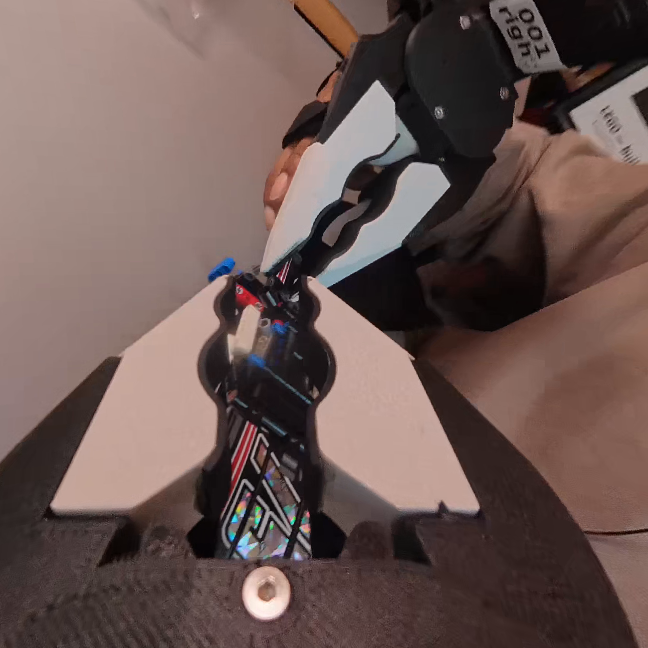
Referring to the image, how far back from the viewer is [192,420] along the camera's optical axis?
0.249 feet

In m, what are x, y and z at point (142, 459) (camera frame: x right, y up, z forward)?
(-0.033, -0.024, 0.067)

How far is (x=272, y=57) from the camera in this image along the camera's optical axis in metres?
0.413

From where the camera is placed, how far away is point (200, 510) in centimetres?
7.0

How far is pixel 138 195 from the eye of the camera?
0.791 feet

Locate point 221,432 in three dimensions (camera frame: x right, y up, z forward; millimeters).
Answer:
(-20, -21, 75)

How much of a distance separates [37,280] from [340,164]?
159 mm

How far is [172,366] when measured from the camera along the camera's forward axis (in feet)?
0.288

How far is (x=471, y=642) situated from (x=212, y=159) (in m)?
0.317

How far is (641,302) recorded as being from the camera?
32.6 cm

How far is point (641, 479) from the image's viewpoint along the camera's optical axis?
26.3 cm

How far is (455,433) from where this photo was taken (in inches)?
3.20

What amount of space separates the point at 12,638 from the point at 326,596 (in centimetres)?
3.7

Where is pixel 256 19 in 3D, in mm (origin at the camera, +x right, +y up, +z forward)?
(-77, 322, 414)

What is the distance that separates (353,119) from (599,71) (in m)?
0.968

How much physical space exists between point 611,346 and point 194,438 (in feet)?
1.081

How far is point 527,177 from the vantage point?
0.417 m
